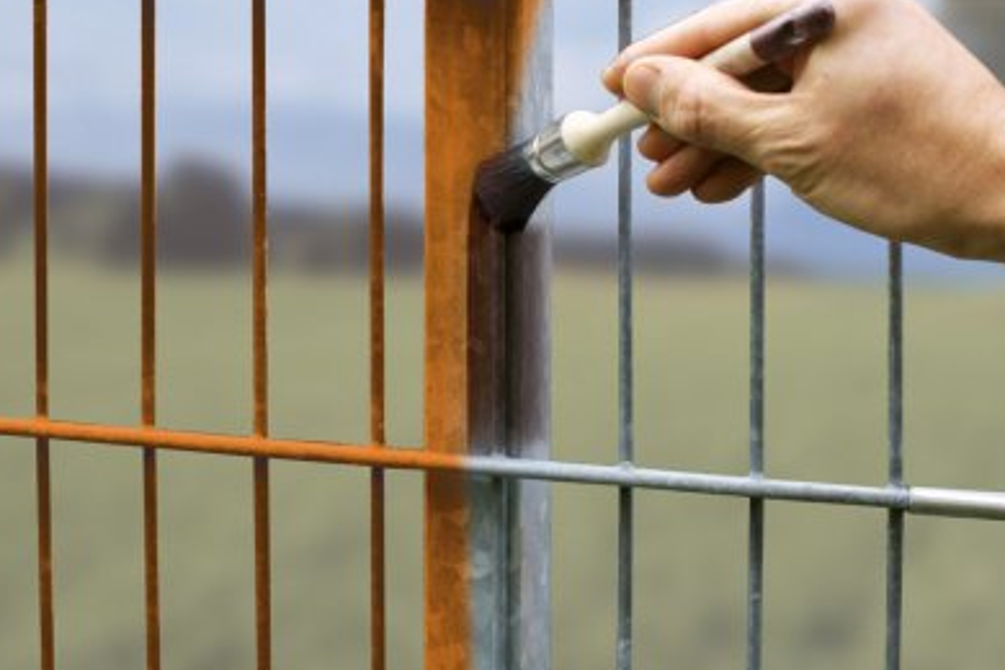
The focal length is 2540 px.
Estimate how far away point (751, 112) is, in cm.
88.3
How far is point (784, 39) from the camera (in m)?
0.874
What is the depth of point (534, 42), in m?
1.027
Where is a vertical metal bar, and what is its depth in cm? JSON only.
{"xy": [377, 488], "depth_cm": 103.1}
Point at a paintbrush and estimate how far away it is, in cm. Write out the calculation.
Location: (601, 130)
Opposite edges: (478, 202), (831, 6)
Apparent size = sqrt((831 - 478)^2 + (202 - 6)^2) = 404 px
Real size: about 15.5 cm
Depth = focal length * real size / apparent size = 2540 * 15.5 / 404 = 97.5 cm
